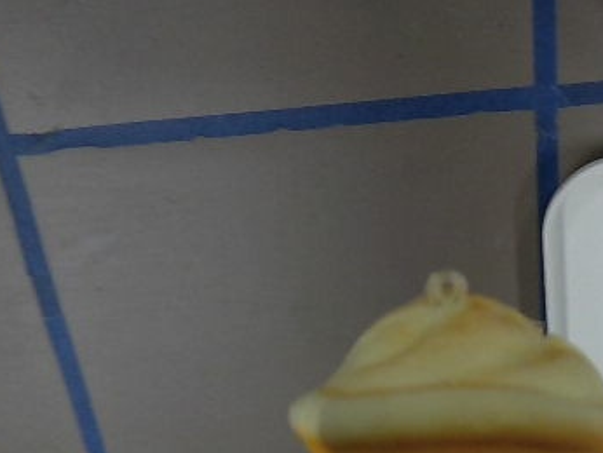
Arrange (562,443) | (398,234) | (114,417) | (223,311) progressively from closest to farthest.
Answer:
(562,443) < (398,234) < (223,311) < (114,417)

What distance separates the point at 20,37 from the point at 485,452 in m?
0.30

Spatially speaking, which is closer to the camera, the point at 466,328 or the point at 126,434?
the point at 466,328

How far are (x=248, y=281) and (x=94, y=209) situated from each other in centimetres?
7.6

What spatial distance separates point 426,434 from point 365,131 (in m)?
0.25

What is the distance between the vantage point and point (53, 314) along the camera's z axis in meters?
0.41

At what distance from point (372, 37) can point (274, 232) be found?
0.10 m

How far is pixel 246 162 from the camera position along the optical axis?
0.37 meters

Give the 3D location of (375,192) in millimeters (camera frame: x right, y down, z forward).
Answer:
(33, -15, 365)

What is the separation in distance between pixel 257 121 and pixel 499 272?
13.1cm

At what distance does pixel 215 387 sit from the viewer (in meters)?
0.41

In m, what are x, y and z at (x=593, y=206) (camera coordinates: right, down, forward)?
(0.132, -0.009, 0.355)

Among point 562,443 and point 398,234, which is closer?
point 562,443

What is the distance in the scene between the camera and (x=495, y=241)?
36.8 cm

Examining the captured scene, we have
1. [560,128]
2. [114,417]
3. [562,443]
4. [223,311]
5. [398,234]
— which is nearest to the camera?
[562,443]

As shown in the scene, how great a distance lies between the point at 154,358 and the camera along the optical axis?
0.41 metres

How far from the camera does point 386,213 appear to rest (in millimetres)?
369

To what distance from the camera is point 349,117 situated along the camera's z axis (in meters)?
0.35

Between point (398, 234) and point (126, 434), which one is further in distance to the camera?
point (126, 434)

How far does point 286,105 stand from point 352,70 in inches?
1.28

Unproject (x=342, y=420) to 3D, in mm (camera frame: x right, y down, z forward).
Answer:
(6, 29, 118)

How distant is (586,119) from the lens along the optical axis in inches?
13.51

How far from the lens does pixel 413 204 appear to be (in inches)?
14.40
